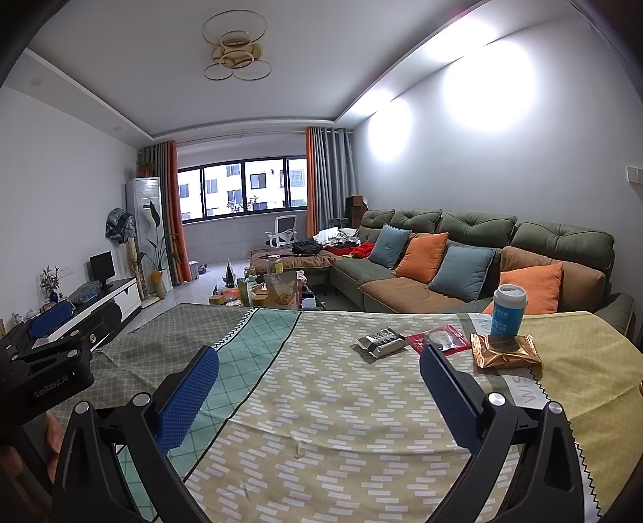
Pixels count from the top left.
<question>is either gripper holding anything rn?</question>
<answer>No, the visible jaws are open and empty.</answer>
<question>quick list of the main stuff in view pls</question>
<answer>grippers, patterned tablecloth, snack packets, lidded cup, sofa, cushions, plants, window, curtains, ceiling light</answer>
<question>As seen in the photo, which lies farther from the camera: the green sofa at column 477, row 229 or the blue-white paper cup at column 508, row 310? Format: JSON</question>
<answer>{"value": "green sofa"}</answer>
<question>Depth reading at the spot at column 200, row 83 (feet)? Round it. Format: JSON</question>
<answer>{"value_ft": 5}</answer>
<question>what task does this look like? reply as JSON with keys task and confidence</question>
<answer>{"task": "picking up or sorting items on a cloth-covered table", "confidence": "low"}</answer>
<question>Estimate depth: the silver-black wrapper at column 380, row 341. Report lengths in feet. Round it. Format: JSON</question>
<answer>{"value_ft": 1}</answer>
